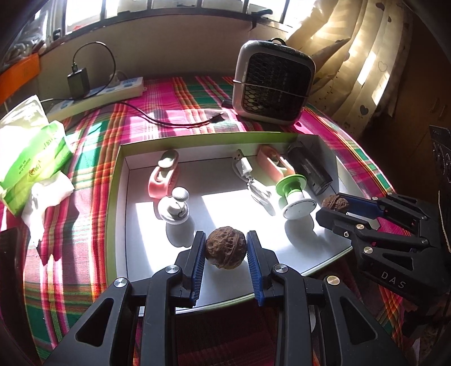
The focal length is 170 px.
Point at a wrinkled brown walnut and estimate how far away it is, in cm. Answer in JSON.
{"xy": [226, 249], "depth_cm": 10.7}
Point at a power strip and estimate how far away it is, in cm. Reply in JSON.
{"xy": [132, 88], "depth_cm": 27.1}
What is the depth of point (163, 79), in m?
0.368
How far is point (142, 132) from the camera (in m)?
0.211
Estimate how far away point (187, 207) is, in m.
0.142
